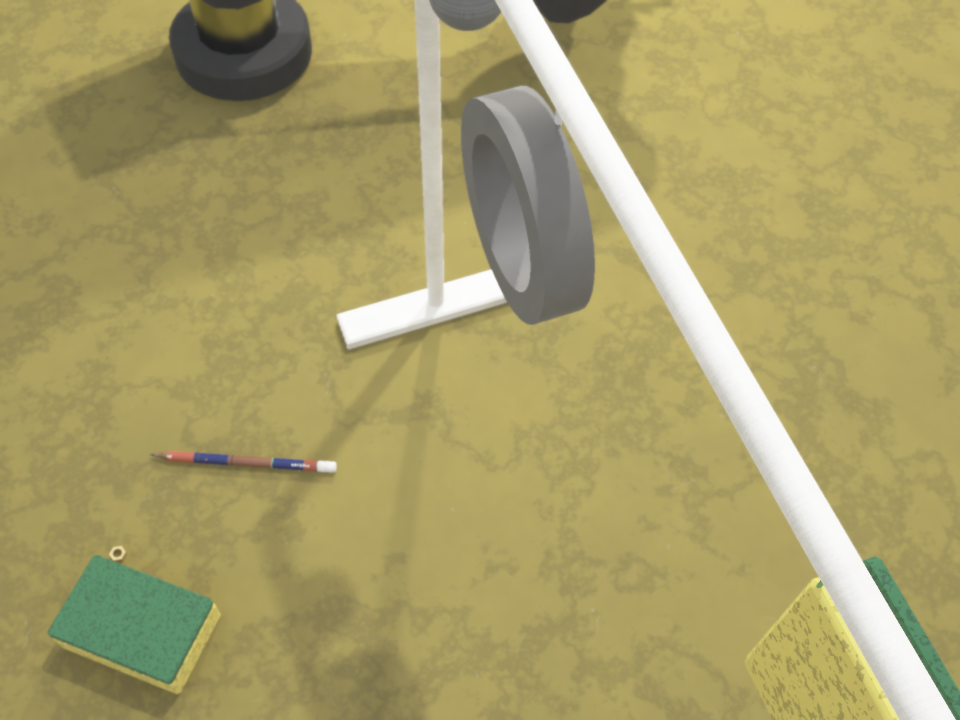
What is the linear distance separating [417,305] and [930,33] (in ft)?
2.008

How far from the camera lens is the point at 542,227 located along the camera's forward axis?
0.442 metres

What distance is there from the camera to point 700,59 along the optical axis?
3.372ft

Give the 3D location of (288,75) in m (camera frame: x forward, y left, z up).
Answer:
(0.984, 0.180, 0.267)

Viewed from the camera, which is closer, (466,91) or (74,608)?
(74,608)

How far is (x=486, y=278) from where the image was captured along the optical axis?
2.850 ft

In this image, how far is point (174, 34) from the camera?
3.224ft

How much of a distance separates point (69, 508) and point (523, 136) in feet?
1.632

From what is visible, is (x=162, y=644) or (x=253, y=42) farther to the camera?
(x=253, y=42)

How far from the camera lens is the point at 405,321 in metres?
0.845

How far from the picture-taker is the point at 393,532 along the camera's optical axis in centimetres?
76.2

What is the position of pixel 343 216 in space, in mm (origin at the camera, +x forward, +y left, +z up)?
(916, 119, 125)

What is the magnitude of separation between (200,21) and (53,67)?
16.8cm

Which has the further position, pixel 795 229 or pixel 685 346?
pixel 795 229

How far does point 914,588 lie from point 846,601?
48.5cm

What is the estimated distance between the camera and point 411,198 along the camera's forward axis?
928 mm

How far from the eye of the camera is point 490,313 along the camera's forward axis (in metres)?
0.865

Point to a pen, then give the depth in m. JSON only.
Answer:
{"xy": [247, 461], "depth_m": 0.782}
